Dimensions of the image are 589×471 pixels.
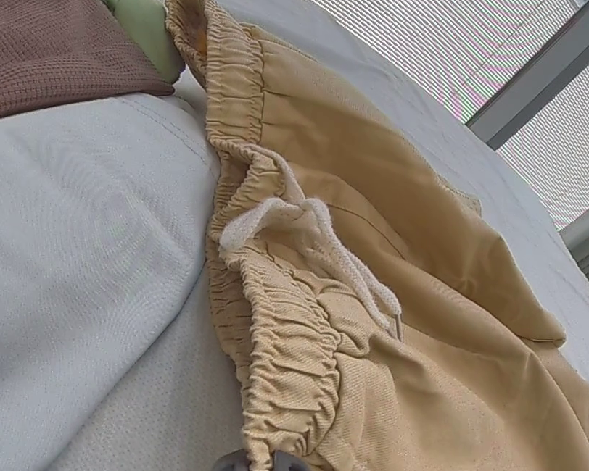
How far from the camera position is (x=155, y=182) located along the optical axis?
14.6 centimetres

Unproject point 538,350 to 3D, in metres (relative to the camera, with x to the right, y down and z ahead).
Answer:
(0.233, 0.104, 0.315)

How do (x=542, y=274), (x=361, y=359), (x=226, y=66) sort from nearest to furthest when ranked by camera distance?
(x=361, y=359), (x=226, y=66), (x=542, y=274)

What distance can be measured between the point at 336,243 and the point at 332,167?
65 millimetres

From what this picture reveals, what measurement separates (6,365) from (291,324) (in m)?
0.08

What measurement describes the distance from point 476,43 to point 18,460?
152.8 cm

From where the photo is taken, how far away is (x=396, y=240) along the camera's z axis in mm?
240

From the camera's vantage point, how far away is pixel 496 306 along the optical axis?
291 millimetres

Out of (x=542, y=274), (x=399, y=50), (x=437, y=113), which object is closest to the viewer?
(x=542, y=274)

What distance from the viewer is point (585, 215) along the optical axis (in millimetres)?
1531

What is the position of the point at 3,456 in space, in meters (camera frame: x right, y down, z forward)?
(-0.075, 0.057, 0.070)

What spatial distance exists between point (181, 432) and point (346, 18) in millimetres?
1284

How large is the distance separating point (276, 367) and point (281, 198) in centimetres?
8.8

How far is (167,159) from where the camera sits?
15.6cm

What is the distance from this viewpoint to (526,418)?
236mm

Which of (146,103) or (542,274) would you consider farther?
(542,274)

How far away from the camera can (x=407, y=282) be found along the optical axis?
228 mm

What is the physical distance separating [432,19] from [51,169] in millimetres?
1359

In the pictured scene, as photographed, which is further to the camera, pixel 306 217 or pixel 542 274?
pixel 542 274

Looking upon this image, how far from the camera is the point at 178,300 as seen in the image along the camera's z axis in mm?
142

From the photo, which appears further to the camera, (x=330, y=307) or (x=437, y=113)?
(x=437, y=113)

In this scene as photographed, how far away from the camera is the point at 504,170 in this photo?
1.15 metres

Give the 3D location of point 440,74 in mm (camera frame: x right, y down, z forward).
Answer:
(532, -582, 1276)
